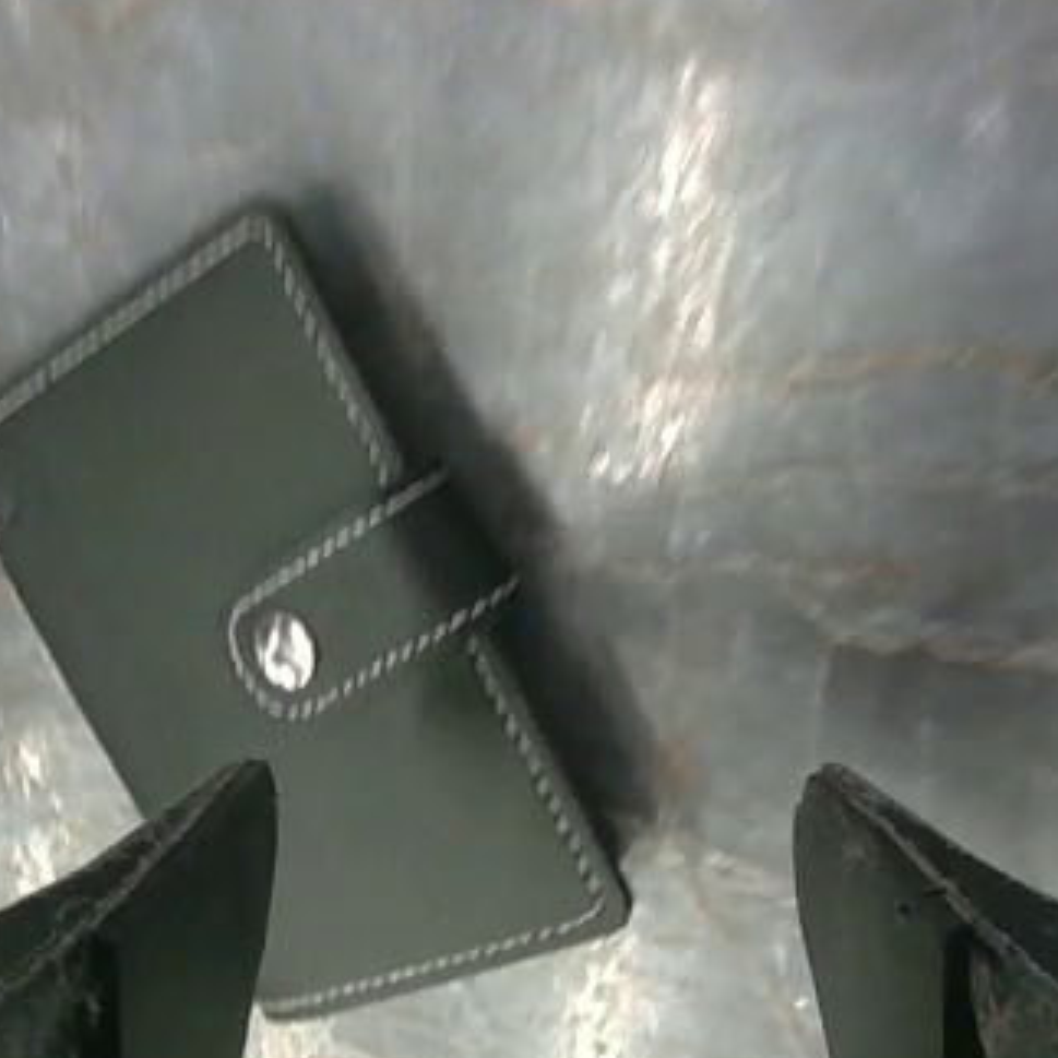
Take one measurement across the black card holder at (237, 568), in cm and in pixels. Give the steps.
Actual size ≈ 10.4 cm
Edge pixels: (96, 322), (496, 964)
Size in the image = √((496 − 96)² + (964 − 322)²) = 756 px
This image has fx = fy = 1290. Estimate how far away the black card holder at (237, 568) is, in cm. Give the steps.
Depth = focal length × actual size / size in the image = 1290 × 10.4 / 756 = 17.7 cm
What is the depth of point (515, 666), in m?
0.178
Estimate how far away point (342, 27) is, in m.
0.156
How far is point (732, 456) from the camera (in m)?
0.153
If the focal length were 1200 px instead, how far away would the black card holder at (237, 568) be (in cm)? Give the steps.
Depth = focal length × actual size / size in the image = 1200 × 10.4 / 756 = 16.5 cm
